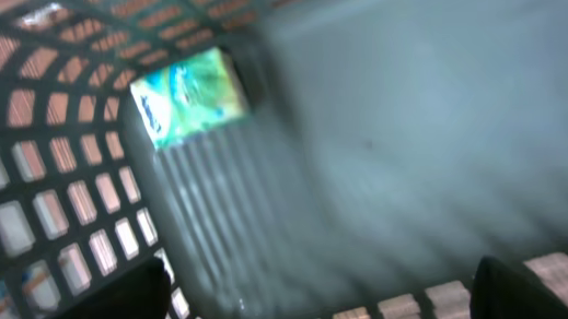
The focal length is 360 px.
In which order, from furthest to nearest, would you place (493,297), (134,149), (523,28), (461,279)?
(134,149), (461,279), (523,28), (493,297)

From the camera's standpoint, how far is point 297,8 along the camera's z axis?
10.03 inches

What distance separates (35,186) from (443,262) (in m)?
0.277

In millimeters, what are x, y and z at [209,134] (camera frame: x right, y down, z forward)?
(-58, -20, 285)

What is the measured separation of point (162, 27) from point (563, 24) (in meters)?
0.269

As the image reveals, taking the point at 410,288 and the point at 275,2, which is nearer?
the point at 275,2

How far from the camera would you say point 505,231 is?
0.255 meters

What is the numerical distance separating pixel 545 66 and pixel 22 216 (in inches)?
13.45

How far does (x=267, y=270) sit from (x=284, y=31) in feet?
0.618

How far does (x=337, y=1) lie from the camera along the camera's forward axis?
25.3 cm

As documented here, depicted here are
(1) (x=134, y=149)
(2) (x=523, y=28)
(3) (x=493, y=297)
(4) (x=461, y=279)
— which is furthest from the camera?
(1) (x=134, y=149)

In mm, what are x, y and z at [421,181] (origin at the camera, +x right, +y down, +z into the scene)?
(104, 17, 262)

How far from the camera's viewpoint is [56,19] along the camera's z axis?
0.594ft

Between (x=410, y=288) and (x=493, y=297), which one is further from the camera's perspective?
(x=410, y=288)

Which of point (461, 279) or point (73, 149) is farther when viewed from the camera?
point (461, 279)

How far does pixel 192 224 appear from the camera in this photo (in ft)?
0.980

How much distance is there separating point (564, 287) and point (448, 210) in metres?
0.083

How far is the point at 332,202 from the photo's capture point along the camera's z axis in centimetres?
27.5

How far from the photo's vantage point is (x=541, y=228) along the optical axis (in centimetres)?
25.0

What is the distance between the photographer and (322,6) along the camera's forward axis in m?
0.254

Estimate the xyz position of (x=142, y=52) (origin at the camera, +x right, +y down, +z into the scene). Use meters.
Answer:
(-0.096, -0.073, 0.247)

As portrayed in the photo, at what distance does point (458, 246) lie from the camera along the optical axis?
0.262 meters

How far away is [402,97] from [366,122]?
0.105 ft
